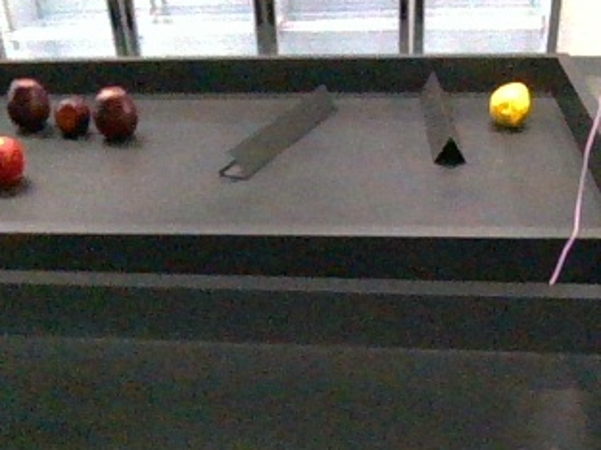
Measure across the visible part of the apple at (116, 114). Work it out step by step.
Real span ~ 9.4 cm
Edges: (116, 87), (116, 141)
Span in pixels = 141 - 87 = 54 px
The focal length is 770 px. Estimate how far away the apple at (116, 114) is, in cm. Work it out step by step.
Depth = focal length * real span / span in pixels = 770 * 9.4 / 54 = 134.0 cm
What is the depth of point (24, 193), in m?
1.18
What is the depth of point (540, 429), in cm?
71.3
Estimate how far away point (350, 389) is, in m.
0.77
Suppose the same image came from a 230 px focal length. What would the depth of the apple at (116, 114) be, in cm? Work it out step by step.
Depth = focal length * real span / span in pixels = 230 * 9.4 / 54 = 40.0 cm
